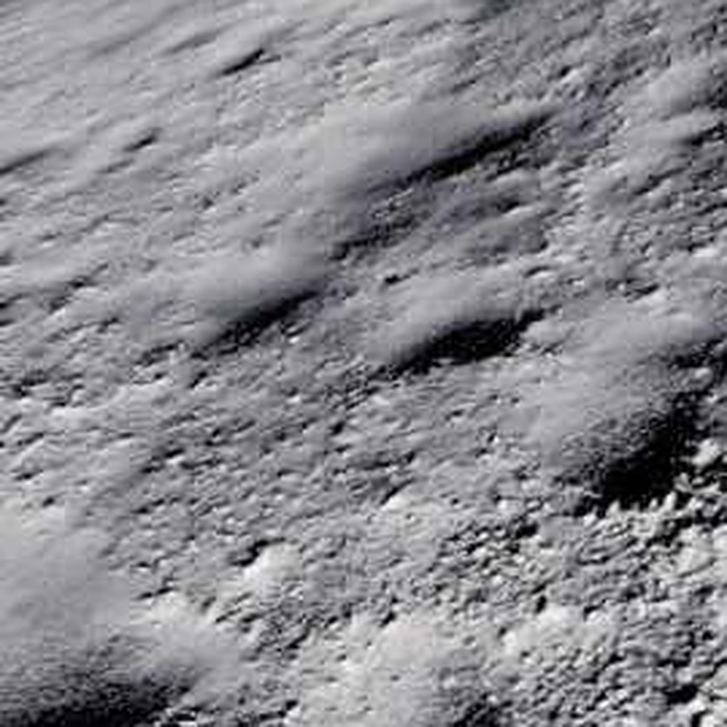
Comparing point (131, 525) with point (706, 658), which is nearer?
point (706, 658)

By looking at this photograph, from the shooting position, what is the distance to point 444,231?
5044 millimetres

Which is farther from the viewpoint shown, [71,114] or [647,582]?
[71,114]

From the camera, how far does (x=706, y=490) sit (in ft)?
10.6

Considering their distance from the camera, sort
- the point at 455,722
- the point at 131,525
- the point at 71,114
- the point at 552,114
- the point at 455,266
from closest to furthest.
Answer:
the point at 455,722
the point at 131,525
the point at 455,266
the point at 552,114
the point at 71,114

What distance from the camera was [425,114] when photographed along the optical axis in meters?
6.32

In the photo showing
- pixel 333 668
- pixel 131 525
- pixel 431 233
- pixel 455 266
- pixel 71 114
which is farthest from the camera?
pixel 71 114

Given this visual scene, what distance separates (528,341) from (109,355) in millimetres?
2222

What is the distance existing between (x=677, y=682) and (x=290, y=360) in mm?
2285

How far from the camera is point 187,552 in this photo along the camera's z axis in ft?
11.1

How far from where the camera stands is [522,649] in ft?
9.38

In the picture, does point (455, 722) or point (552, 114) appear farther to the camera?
point (552, 114)

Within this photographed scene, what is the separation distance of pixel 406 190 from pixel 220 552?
2.94 metres

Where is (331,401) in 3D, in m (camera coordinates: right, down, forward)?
(-0.17, 0.19, 4.02)

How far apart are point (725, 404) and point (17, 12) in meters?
11.5

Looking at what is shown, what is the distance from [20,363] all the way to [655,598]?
3549mm

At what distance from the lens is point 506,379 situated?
152 inches

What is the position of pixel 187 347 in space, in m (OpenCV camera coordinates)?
(-0.97, -0.08, 4.67)

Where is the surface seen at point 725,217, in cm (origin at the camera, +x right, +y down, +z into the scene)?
(157, -63, 449)

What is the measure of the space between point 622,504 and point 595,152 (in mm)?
2648

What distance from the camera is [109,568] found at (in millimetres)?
3406

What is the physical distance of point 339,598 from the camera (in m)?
3.10

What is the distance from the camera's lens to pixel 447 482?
343 cm
